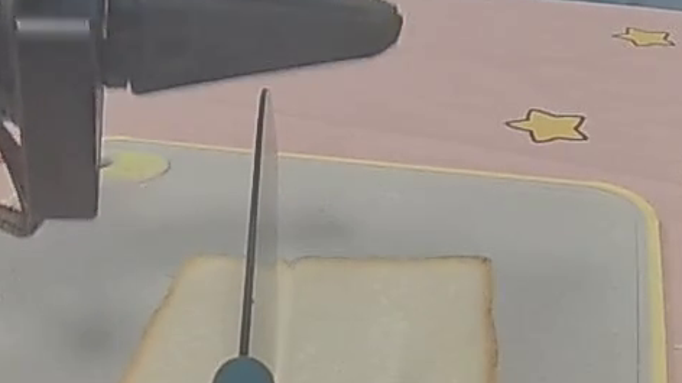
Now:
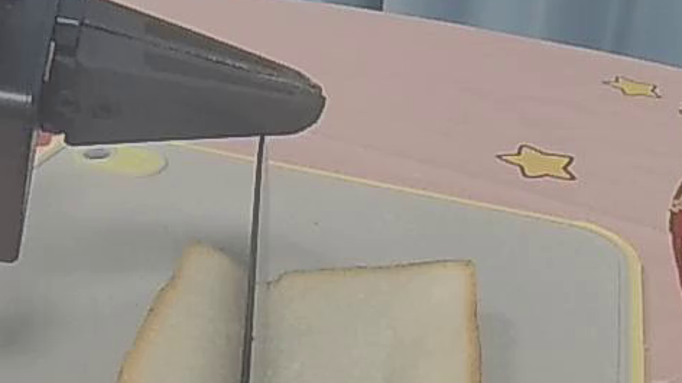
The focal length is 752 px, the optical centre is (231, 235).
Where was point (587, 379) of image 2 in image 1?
[605, 349]
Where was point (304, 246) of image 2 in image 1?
[312, 233]
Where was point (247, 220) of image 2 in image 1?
[250, 215]
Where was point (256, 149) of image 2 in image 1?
[258, 142]
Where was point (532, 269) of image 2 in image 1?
[545, 238]
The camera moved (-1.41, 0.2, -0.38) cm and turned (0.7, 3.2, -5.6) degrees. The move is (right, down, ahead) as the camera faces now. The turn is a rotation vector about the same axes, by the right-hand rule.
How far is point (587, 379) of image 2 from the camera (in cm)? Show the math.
Same point in image 1: (605, 349)
Lens distortion: too large to triangulate
Depth ≈ 20.7 cm
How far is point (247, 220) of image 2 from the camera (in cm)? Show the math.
Same point in image 1: (250, 215)
Lens distortion: small
Corrected for the turn = (250, 215) rotated by (-0.7, -3.2, 5.6) degrees = (209, 224)
Parallax in x = 209 − 247 = -38 px
Pixels from centre = 209 − 231 = -22 px
Depth = (focal length × move right − pixels from centre × move ahead) ÷ parallax = (752 × (-1.41) − (-22) × (-0.38)) ÷ (-38) = (-1060.32 − 8.36) ÷ (-38) = -1068.68 ÷ (-38) = 28.1 cm
